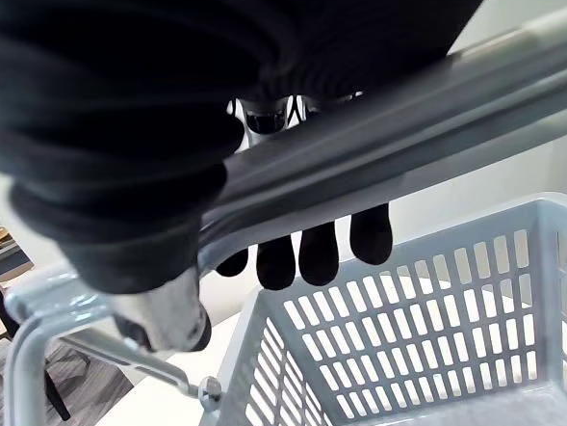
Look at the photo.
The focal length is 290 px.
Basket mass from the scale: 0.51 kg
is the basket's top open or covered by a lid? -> It's open at the top, with no lid on it.
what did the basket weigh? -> The basket weighed 0.51 kg.
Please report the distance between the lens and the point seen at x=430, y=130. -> 3.1 inches.
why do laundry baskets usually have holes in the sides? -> to let air through damp clothes
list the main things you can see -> A black robot hand, a grey-blue plastic basket with a handle bar, a white surface and a bit of grey floor.
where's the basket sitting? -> The basket is on a white surface.
